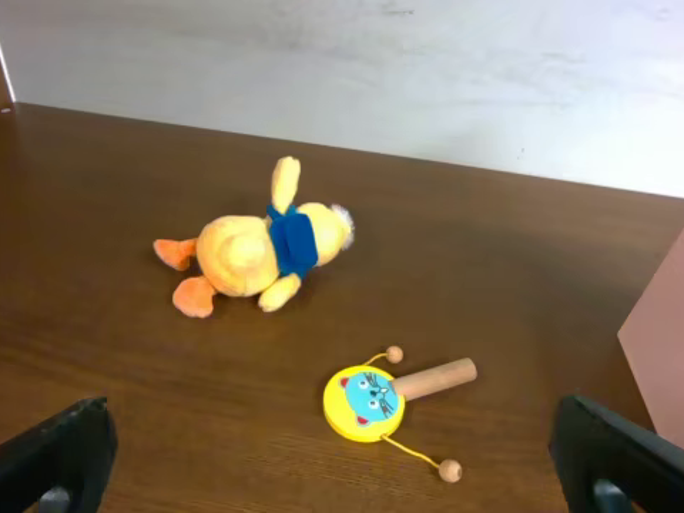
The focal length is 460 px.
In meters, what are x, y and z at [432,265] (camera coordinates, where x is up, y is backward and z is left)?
(-0.008, -0.421, -0.082)

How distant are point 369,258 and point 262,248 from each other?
0.408 feet

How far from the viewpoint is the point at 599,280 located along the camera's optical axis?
427 mm

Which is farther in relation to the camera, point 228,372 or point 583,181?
point 583,181

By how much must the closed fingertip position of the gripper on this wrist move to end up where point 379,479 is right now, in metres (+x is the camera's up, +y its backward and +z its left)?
(-0.088, -0.157, -0.023)

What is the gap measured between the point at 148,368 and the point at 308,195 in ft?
0.872

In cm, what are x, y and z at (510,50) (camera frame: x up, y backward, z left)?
(23.3, -52.3, -19.1)

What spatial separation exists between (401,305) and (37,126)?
21.09 inches

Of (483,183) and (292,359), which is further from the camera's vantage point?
(483,183)

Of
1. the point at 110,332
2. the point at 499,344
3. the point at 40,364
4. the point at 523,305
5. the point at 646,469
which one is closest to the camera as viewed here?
the point at 646,469

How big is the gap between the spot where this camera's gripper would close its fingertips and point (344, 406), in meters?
0.190

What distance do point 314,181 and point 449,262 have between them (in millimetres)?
191

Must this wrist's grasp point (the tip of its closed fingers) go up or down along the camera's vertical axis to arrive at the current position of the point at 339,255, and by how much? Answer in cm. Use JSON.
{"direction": "up", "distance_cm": 3.5}

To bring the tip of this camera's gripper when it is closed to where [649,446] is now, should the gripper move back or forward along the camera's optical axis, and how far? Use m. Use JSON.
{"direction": "back", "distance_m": 0.026}

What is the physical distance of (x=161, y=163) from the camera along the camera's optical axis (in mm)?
537

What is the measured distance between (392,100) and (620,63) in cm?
25.5

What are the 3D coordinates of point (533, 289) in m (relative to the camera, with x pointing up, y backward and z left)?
(-0.029, -0.405, -0.167)

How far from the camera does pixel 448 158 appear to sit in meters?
0.607

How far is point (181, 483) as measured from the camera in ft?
0.783

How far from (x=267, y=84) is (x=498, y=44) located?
0.280 m

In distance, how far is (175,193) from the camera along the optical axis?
0.484m

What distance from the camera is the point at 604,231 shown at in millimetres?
501

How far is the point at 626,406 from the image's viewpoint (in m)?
0.309

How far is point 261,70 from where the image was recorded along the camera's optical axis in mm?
579

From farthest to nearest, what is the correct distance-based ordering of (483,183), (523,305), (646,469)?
(483,183)
(523,305)
(646,469)

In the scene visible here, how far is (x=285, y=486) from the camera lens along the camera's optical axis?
0.797 feet

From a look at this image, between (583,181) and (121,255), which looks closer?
(121,255)
